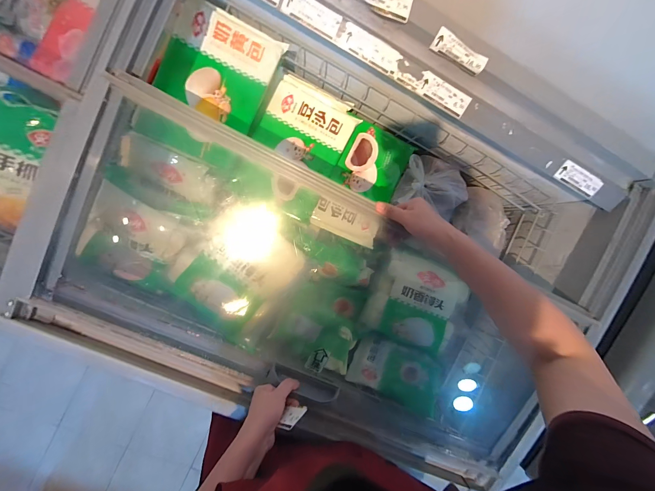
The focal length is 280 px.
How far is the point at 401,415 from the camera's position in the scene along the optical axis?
0.692 meters

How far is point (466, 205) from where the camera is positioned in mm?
732

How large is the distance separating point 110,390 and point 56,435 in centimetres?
23.8

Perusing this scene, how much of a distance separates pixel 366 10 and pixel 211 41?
317 millimetres

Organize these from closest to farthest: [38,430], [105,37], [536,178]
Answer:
[105,37] → [536,178] → [38,430]

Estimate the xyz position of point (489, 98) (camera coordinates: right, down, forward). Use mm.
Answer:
(308, -279, 533)

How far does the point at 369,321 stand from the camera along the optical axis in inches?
30.60

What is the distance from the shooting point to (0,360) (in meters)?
1.109

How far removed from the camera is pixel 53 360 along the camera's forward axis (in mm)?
1155

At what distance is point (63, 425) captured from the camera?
1.178 meters

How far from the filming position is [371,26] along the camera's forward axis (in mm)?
495

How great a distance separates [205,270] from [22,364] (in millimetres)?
1163

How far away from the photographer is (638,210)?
0.575 meters

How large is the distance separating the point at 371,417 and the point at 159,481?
1.261 metres

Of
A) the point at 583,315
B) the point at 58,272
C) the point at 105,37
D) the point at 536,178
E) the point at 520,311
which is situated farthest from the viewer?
the point at 536,178

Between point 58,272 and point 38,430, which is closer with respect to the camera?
point 58,272

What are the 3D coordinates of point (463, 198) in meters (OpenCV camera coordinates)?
(0.347, -0.121, 0.716)

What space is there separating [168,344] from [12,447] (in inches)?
54.23

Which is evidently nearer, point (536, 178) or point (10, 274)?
point (10, 274)

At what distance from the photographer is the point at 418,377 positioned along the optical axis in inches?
29.28

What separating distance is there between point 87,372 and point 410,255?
1421mm

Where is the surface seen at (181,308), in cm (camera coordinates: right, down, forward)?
(-34.0, 14.6, 65.3)

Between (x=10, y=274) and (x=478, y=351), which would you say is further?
(x=478, y=351)
